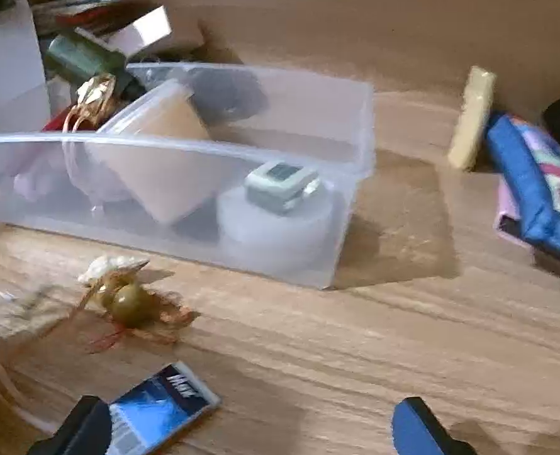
In this picture, how far from the camera is the surface at x=97, y=334 in centimetres?
16.7

Depth-wise, the surface at x=24, y=276 or the surface at x=391, y=410: which comes first?
surface at x=391, y=410

What's the distance from my viewpoint to the surface at x=416, y=53 in centimetres?
34.6

The surface at x=163, y=205 — depth in centimetres?
19.2

please estimate depth for the surface at x=296, y=138
Measure in centimetres.
31.6

depth from camera for the surface at x=90, y=136
Measure in centimetres.
17.3

